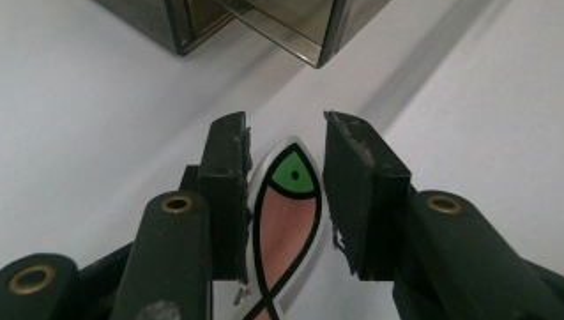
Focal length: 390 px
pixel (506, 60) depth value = 6.1 inches
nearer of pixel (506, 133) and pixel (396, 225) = pixel (396, 225)
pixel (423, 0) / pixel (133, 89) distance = 5.2 inches
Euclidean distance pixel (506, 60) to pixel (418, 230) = 4.7 inches
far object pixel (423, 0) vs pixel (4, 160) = pixel (423, 0)
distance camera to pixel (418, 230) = 2.7 inches
